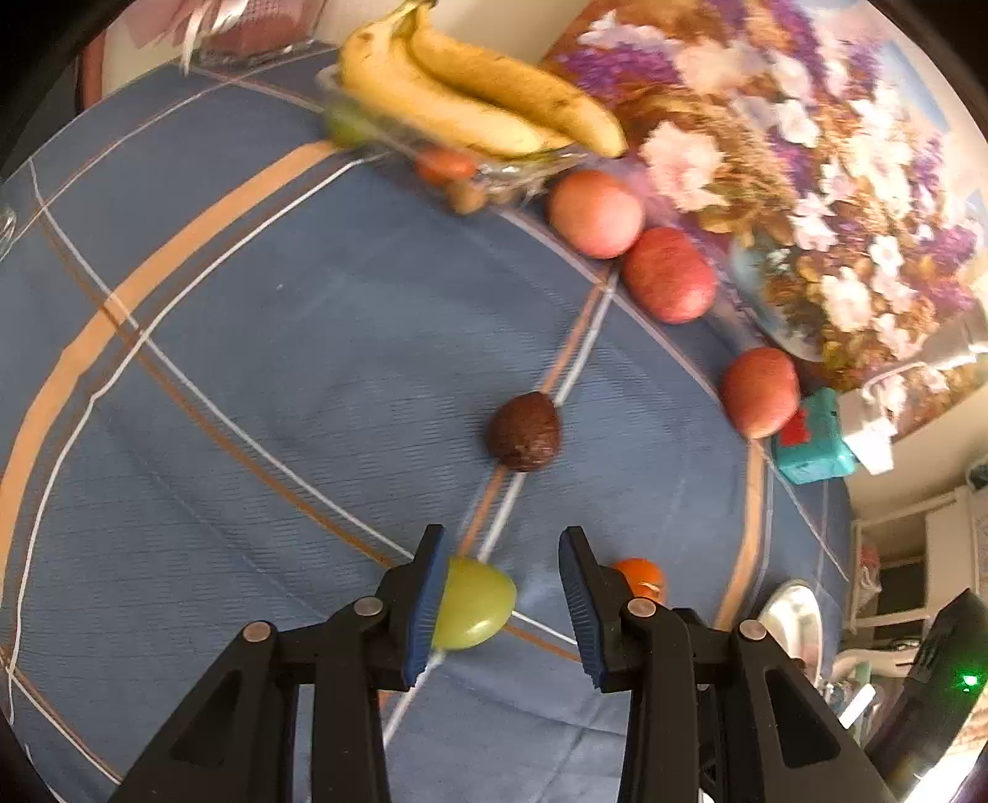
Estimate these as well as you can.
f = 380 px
[request] Is the breadth of the small brown fruit seen at x=523, y=430 smaller than 0.09 meters?
(A) No (B) Yes
[reply] B
[request] Looking at this photo, what's the depth of the green fruit seen at x=478, y=598?
(A) 0.656 meters (B) 0.222 meters (C) 0.130 meters (D) 0.382 meters
[reply] C
